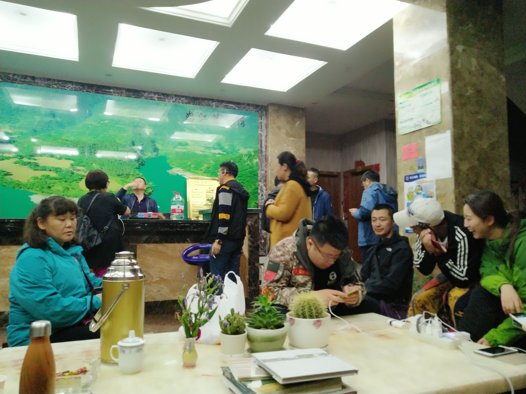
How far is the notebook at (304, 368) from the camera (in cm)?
113.3
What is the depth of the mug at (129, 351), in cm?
125.4
